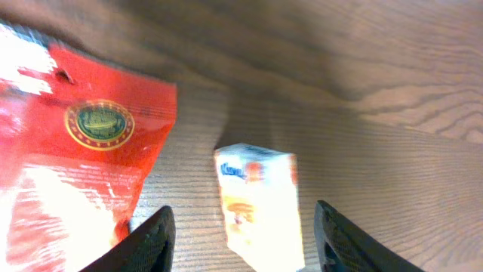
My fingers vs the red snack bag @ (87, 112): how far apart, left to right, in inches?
Around 2.8in to the left.

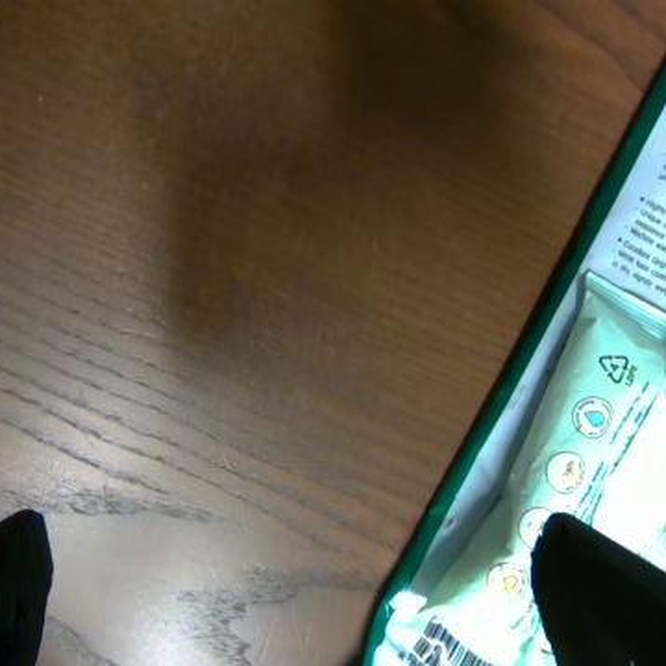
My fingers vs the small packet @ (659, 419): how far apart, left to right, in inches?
Around 4.6in to the right.

